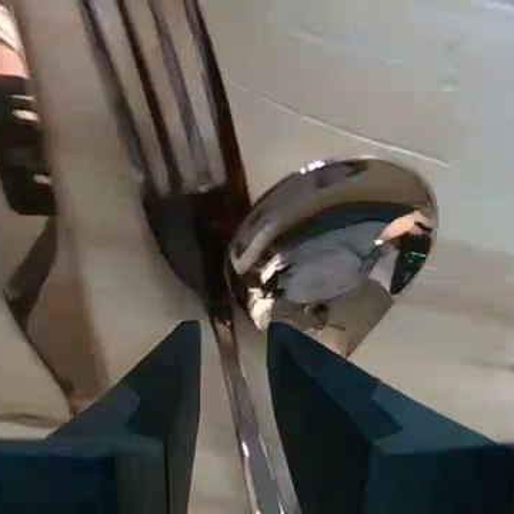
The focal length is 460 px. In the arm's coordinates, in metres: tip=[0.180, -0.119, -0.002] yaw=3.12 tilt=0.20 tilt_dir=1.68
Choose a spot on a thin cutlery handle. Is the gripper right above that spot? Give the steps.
Thin cutlery handle: pixel (229, 357)
Spot straight below the gripper: (227, 313)
Error right in the image ~ 0.001 m
Error up in the image ~ -0.015 m
Image right, in the arm's axes = (cos(yaw), sin(yaw)) = (cos(3.12), sin(3.12)) = (-1.000, 0.022)
Image up, in the arm's axes = (-sin(yaw), cos(yaw)) = (-0.022, -1.000)
Move = error right * image right + error up * image up = 0.001 * (-1.000, 0.022) + (-0.015) * (-0.022, -1.000) = (-0.001, 0.015) m
Goal = tip + move = (0.180, -0.119) + (-0.001, 0.015) = (0.179, -0.104) m
Distance to move = sqrt((-0.001)**2 + 0.015**2) = 0.015 m
Lined up (within 0.02 m)? 0.015 < 0.02, so yes
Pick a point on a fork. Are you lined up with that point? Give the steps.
Fork: pixel (189, 229)
Spot straight below the gripper: (227, 313)
Error right in the image ~ -0.010 m
Error up in the image ~ 0.024 m
Image right, in the arm's axes = (cos(yaw), sin(yaw)) = (cos(3.12), sin(3.12)) = (-1.000, 0.022)
Image up, in the arm's axes = (-sin(yaw), cos(yaw)) = (-0.022, -1.000)
Move = error right * image right + error up * image up = -0.010 * (-1.000, 0.022) + 0.024 * (-0.022, -1.000) = (0.009, -0.024) m
Goal = tip + move = (0.180, -0.119) + (0.009, -0.024) = (0.189, -0.143) m
Distance to move = sqrt(0.009**2 + (-0.024)**2) = 0.026 m
Lined up (within 0.02 m)? 0.026 >= 0.02, so no
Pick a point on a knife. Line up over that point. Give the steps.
Knife: pixel (7, 173)
Spot straight below the gripper: (227, 313)
Error right in the image ~ -0.050 m
Error up in the image ~ 0.037 m
Image right, in the arm's axes = (cos(yaw), sin(yaw)) = (cos(3.12), sin(3.12)) = (-1.000, 0.022)
Image up, in the arm's axes = (-sin(yaw), cos(yaw)) = (-0.022, -1.000)
Move = error right * image right + error up * image up = -0.050 * (-1.000, 0.022) + 0.037 * (-0.022, -1.000) = (0.049, -0.038) m
Goal = tip + move = (0.180, -0.119) + (0.049, -0.038) = (0.229, -0.157) m
Distance to move = sqrt(0.049**2 + (-0.038)**2) = 0.062 m
Lined up before the move (within 0.02 m)? 0.062 >= 0.02, so no
